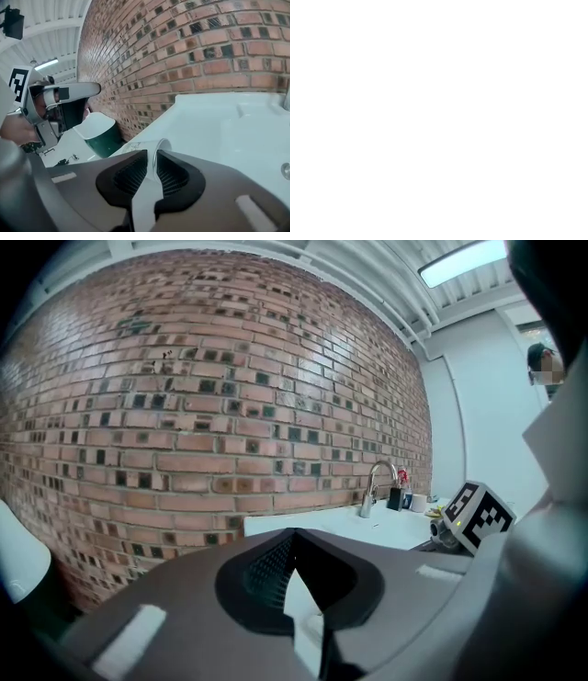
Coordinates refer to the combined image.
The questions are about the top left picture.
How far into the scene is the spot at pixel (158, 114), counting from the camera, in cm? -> Approximately 58.4 cm.
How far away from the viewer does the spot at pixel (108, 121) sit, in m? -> Roughly 1.382 m from the viewpoint.
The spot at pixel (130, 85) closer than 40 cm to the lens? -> No
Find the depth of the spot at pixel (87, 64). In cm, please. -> 126.5 cm or so.
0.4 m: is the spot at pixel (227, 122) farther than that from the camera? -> No
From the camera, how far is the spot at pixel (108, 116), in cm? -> The spot at pixel (108, 116) sits about 153.6 cm away.
